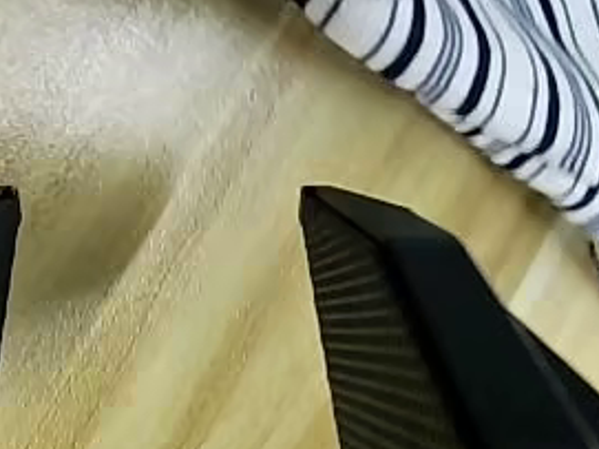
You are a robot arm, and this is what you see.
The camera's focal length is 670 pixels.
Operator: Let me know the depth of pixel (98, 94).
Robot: Roughly 10.4 centimeters.
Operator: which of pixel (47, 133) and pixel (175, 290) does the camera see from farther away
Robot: Looks like pixel (175, 290).
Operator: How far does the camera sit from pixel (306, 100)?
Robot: That's 13.0 centimeters.
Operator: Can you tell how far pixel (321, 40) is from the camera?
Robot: I'd estimate 12.9 centimeters.
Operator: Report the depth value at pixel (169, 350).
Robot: Its depth is about 12.6 centimeters.
